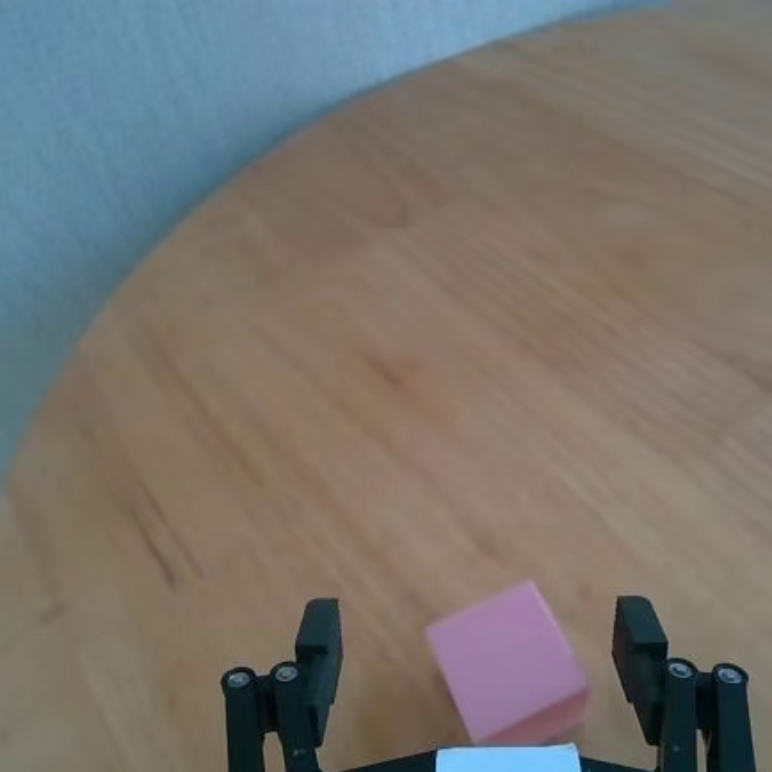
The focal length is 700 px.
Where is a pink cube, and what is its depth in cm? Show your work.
Pixel: (509, 660)
Edges: (480, 603), (534, 719)
Apparent span = √((534 - 480)² + (719 - 603)²) = 128 px
Actual span ≈ 3.0 cm
Distance = focal length · actual span / apparent span = 700 · 3.0 / 128 = 16.4 cm
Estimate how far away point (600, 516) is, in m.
0.219
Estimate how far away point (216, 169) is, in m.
0.397
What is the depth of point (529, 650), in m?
0.166
